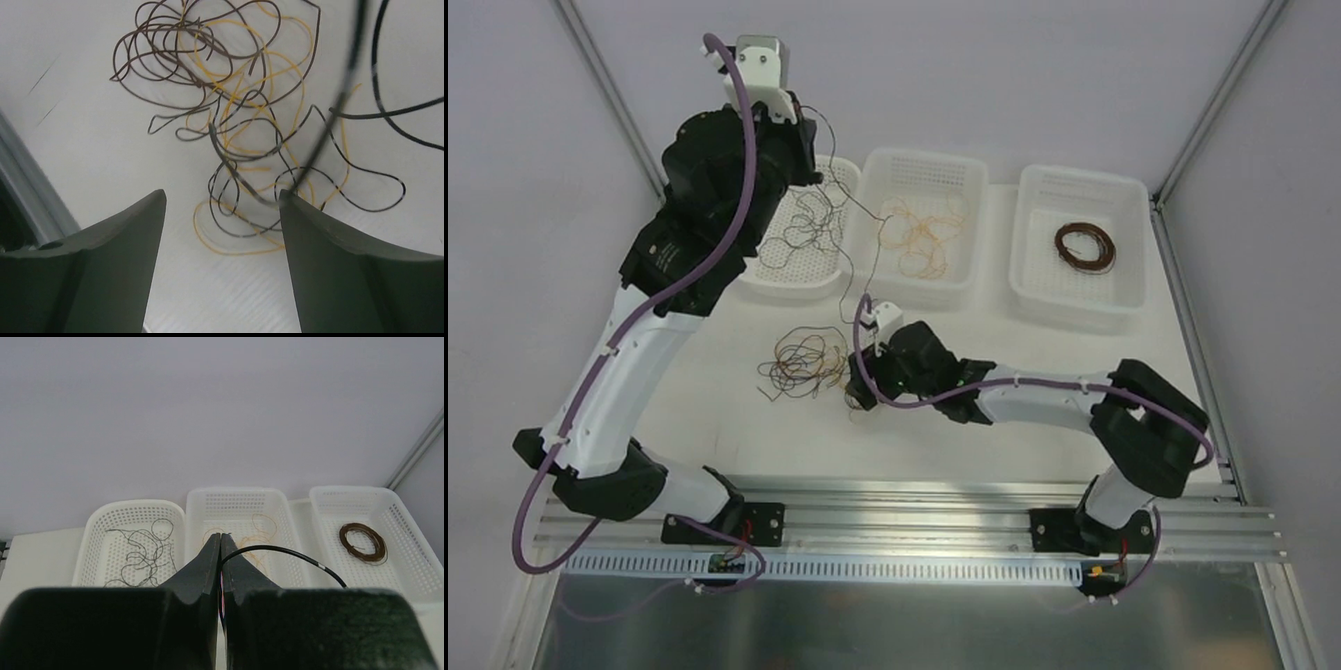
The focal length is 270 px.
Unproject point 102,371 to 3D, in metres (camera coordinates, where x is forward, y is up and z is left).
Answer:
(0.460, 0.232, 0.206)

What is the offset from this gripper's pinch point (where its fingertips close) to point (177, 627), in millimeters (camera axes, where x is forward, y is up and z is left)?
(-109, -1, 5)

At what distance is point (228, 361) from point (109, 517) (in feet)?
1.54

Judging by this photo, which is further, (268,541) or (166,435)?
(268,541)

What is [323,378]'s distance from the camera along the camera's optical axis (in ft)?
1.84

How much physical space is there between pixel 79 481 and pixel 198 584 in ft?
2.10

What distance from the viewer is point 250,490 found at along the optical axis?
0.74 m

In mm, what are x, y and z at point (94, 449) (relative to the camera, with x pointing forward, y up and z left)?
(569, 124, 273)

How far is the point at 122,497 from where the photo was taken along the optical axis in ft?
2.28

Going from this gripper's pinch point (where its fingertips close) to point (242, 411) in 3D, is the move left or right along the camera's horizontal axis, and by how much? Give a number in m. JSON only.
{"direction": "right", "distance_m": 0.042}

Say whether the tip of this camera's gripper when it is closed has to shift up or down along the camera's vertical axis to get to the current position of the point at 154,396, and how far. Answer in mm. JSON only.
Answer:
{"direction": "up", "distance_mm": 227}

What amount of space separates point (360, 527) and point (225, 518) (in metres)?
0.40

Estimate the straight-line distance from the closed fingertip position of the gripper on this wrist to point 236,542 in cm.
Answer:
59.7

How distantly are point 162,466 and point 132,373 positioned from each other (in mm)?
220

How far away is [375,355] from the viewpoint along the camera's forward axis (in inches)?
21.63

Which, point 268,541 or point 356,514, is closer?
point 268,541

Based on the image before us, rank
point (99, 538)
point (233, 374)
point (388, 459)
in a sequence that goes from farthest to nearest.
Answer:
1. point (388, 459)
2. point (99, 538)
3. point (233, 374)

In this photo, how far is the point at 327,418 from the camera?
25.49 inches

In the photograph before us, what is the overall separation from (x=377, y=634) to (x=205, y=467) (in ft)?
2.17

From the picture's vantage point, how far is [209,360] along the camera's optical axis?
1.589ft

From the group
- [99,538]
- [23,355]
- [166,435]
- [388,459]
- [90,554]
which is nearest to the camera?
[23,355]

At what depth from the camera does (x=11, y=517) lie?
0.66m

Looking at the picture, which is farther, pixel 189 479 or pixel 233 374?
pixel 189 479

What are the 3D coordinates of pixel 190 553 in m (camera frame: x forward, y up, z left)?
(0.605, -0.102, 0.074)

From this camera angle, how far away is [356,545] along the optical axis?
2.524 ft

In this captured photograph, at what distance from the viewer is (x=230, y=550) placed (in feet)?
0.37

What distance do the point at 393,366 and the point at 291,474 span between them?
0.34 m
